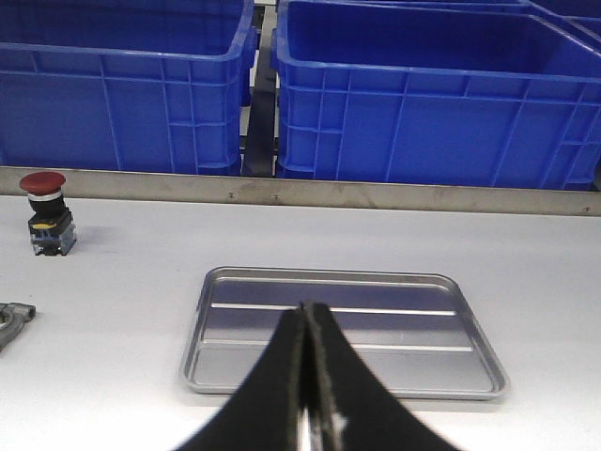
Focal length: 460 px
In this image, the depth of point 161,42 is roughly 778mm.
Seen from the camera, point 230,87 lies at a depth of 526mm.
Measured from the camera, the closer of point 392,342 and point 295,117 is point 392,342.
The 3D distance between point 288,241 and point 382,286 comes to 121mm.
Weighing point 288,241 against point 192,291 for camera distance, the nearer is point 192,291.
